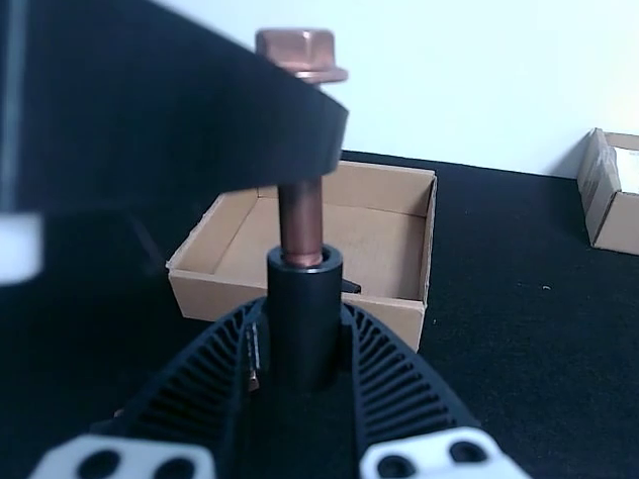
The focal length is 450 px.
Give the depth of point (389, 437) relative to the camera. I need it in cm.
Point (389, 437) sits about 8.1 cm away.
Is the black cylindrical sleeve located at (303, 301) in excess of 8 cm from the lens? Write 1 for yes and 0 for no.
1
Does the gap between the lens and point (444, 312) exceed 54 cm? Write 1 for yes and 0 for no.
0
